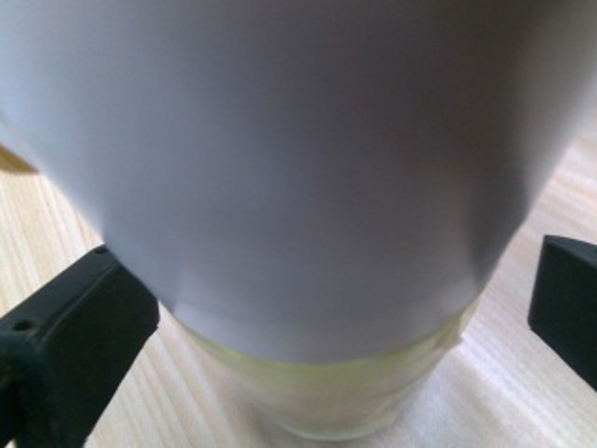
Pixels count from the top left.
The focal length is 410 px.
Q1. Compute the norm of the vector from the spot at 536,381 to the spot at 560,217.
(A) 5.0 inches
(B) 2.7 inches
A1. B

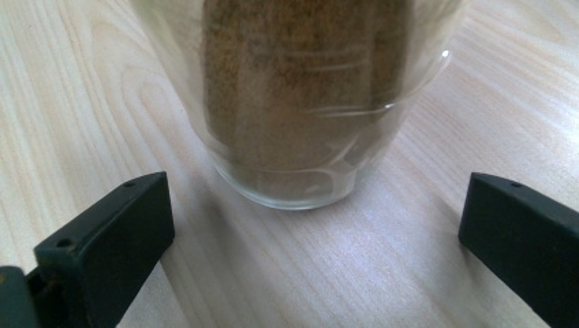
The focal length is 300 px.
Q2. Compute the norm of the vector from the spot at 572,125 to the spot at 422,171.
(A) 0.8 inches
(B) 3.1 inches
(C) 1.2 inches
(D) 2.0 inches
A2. B

